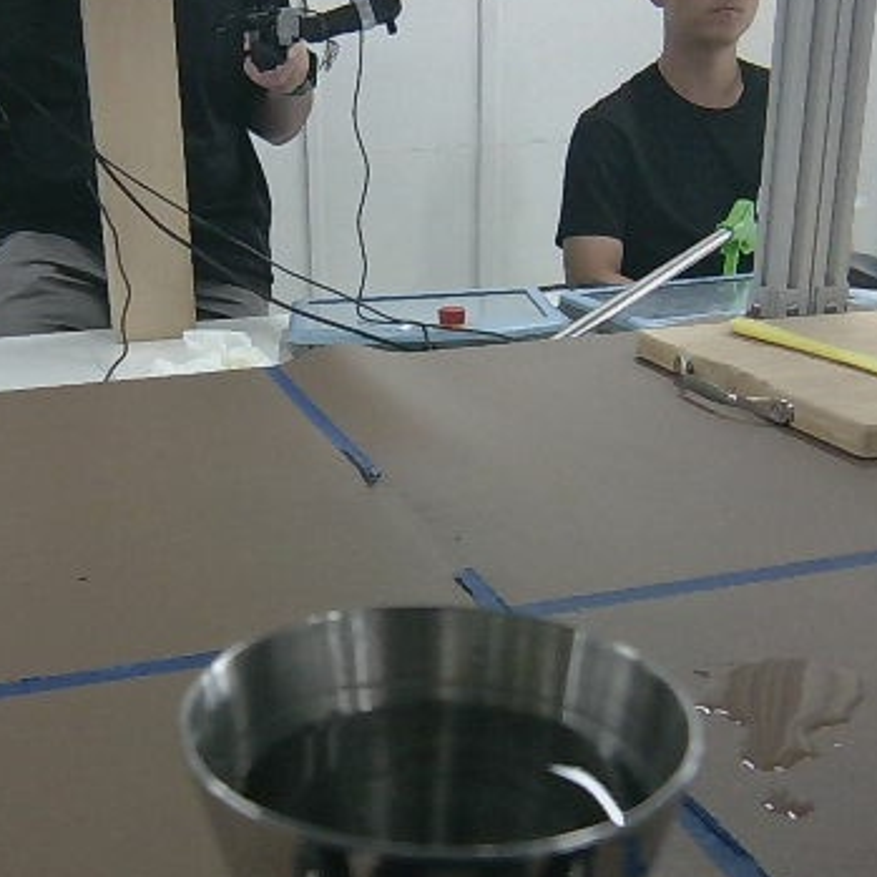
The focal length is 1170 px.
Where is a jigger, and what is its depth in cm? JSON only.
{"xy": [446, 785], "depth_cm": 19.2}
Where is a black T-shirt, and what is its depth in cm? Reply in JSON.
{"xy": [659, 164], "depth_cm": 190.2}
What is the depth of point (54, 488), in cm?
57.0
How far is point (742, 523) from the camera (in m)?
0.497
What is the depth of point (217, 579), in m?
0.462
